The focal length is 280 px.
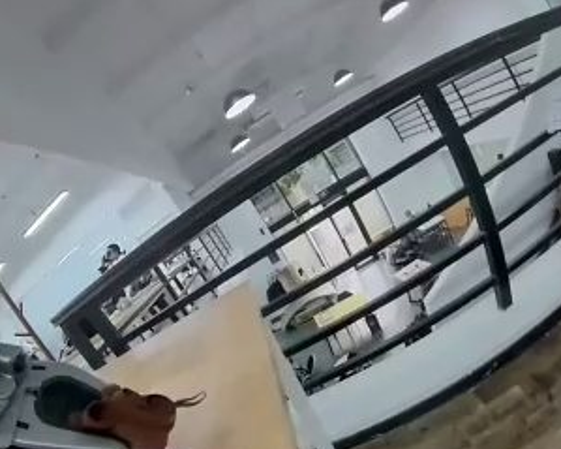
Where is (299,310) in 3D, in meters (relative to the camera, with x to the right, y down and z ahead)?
(0.434, 1.694, 5.775)

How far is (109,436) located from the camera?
0.516 ft

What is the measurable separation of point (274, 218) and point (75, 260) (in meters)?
4.798

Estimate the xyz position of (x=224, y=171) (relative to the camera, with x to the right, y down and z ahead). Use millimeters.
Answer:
(-1252, -1251, 6850)

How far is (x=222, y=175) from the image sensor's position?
22.422 ft

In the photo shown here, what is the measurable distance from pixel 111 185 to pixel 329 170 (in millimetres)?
4987

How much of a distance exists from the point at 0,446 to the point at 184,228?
741mm

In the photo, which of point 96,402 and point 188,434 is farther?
point 188,434

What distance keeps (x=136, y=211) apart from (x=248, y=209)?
303.1cm

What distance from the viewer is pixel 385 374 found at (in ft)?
3.670

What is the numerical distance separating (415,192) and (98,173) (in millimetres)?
6745

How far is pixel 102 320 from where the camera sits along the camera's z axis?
0.841m

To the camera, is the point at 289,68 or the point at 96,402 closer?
the point at 96,402

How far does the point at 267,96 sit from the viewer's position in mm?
6595

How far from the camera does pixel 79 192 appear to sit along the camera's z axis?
4.582m

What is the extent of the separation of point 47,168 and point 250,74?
4088 mm

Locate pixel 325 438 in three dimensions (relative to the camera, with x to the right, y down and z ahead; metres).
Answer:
(0.201, 0.664, 0.796)

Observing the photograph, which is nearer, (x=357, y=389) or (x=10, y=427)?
(x=10, y=427)

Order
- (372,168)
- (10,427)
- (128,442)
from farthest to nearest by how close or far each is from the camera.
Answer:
(372,168) → (128,442) → (10,427)

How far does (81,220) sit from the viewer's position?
15.715 ft

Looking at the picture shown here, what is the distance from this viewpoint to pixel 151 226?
509.5 centimetres

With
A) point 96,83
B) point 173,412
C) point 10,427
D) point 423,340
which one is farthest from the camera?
point 96,83

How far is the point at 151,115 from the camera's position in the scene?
466.1cm
